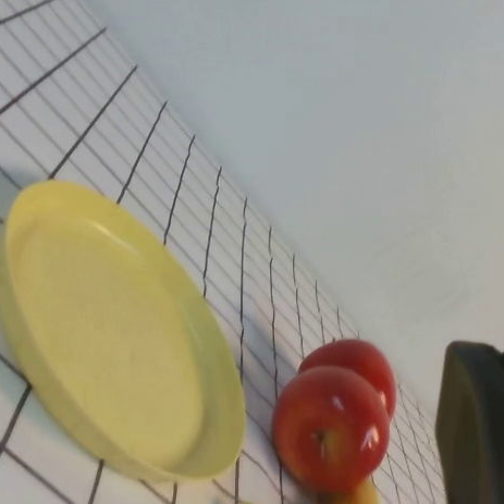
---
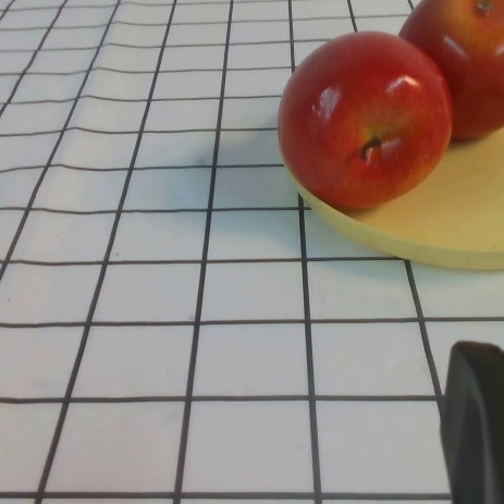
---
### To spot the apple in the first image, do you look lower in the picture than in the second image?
yes

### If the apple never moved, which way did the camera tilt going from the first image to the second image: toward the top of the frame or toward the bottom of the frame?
toward the bottom of the frame

